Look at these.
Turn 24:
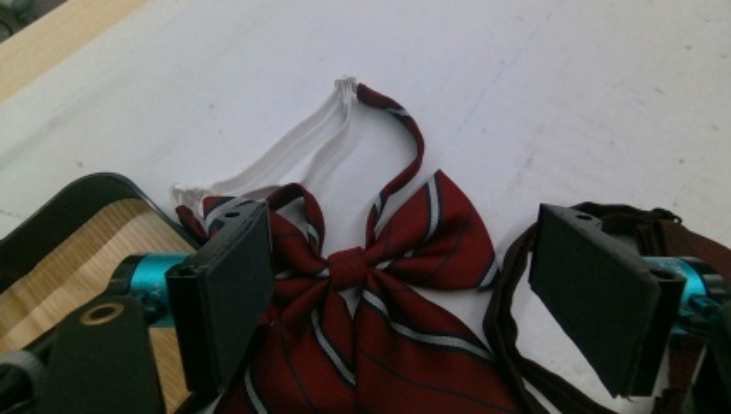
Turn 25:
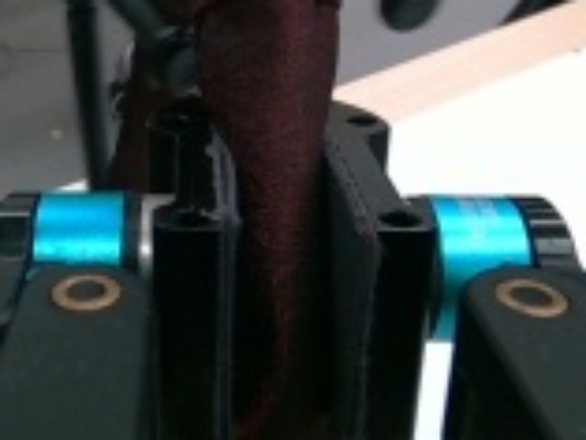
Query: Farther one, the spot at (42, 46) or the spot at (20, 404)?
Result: spot at (42, 46)
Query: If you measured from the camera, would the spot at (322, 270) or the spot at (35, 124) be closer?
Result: spot at (322, 270)
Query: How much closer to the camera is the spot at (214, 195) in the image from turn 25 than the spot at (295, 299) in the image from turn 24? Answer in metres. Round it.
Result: 0.07
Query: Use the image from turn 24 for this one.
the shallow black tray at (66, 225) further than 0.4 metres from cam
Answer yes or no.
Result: no
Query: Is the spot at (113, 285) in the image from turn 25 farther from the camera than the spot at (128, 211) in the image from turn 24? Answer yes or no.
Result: no
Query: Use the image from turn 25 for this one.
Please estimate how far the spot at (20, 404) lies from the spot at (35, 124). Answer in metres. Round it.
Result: 1.56
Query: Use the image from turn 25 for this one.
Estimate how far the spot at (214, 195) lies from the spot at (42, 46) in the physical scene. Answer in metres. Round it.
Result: 1.80
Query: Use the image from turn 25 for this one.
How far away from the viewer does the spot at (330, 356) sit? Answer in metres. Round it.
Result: 0.09
